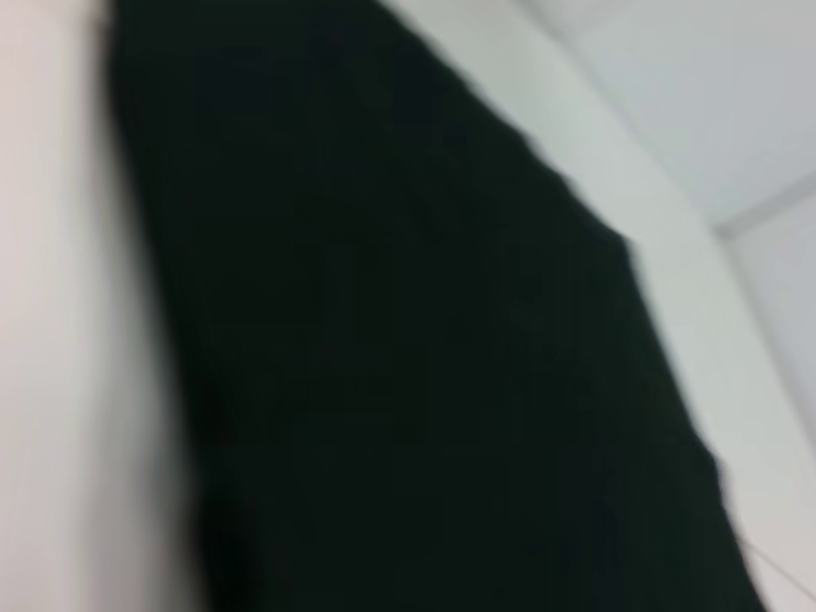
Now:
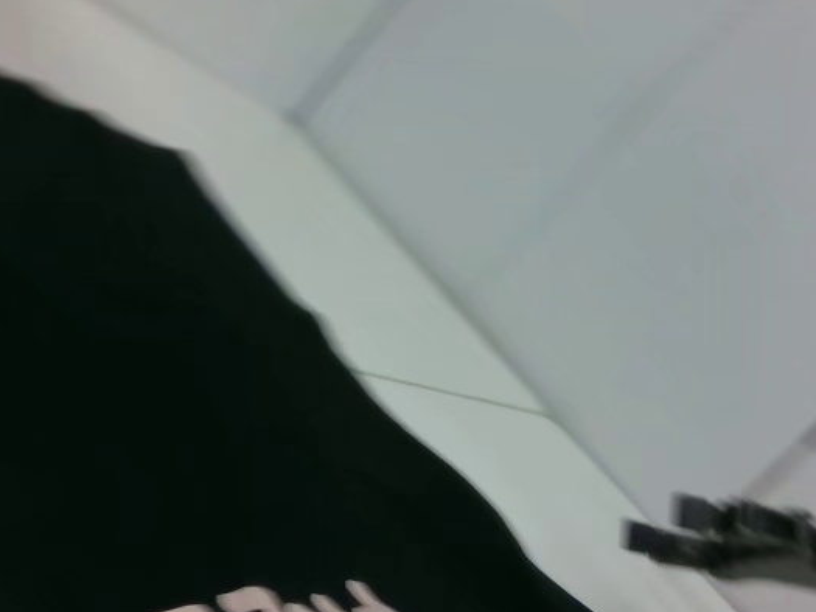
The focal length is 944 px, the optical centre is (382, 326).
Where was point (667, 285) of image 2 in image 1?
out of view
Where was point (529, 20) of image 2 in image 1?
out of view
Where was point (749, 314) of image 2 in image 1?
out of view
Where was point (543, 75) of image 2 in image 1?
out of view
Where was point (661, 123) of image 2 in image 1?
out of view
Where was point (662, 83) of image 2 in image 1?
out of view
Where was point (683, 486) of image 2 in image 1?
out of view
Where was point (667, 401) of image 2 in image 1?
out of view
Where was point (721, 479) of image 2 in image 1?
out of view
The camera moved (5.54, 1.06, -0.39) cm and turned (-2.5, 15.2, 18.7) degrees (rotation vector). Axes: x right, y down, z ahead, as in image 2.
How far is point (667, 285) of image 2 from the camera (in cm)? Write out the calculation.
Match in image 1: out of view, so can't triangulate
Depth by eye ≈ 100.7 cm
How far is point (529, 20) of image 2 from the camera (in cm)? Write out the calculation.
Match in image 1: out of view, so can't triangulate
Depth by eye ≈ 116.8 cm
